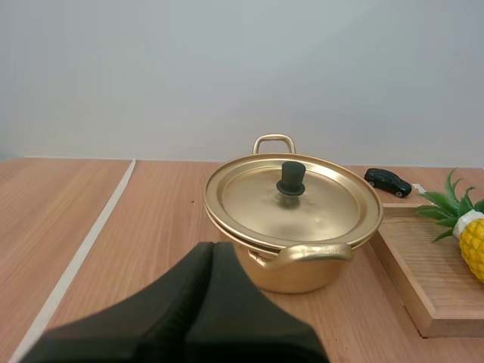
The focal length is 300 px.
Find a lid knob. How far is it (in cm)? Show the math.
Location: (290, 185)
Endpoints: (290, 195), (291, 161)
Size in the image = sqrt((291 - 290)^2 + (195 - 161)^2) = 34 px
Real size: about 3.3 cm
Depth = focal length * real size / size in the image = 300 * 3.3 / 34 = 29.1 cm
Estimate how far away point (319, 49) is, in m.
0.41
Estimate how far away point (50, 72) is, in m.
0.41
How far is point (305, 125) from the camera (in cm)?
47.3
